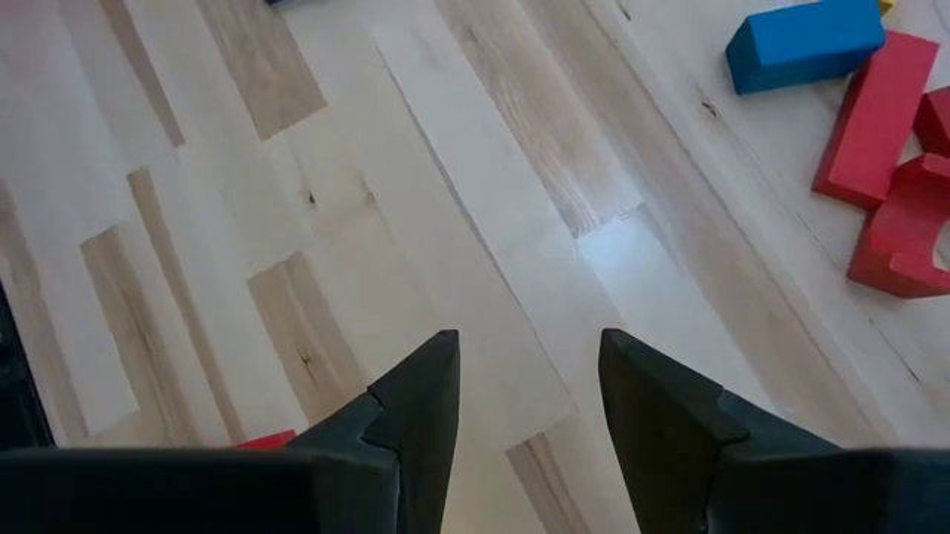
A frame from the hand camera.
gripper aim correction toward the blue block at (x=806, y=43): Right 6 inches, up 3 inches
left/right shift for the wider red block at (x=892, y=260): Right 7 inches
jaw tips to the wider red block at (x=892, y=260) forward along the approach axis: 4 inches
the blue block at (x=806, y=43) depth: 9 inches
